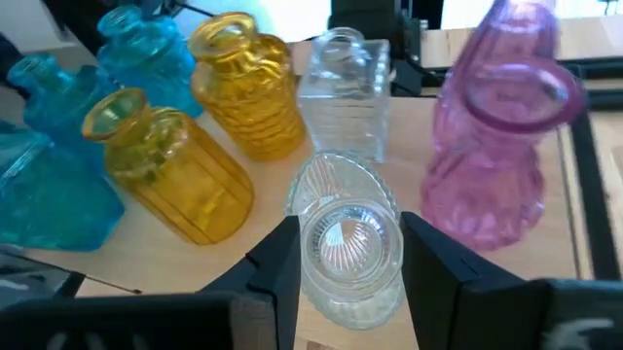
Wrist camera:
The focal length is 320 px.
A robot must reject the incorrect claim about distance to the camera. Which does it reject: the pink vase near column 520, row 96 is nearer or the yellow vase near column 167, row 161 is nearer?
the yellow vase is nearer
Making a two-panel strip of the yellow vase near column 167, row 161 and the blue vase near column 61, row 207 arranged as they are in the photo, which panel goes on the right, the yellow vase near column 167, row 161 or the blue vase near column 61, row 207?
the yellow vase
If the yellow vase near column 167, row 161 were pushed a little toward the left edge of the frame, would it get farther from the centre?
yes
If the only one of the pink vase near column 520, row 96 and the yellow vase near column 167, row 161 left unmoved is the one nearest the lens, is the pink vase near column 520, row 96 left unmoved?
yes
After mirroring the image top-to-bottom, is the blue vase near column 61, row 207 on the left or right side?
left
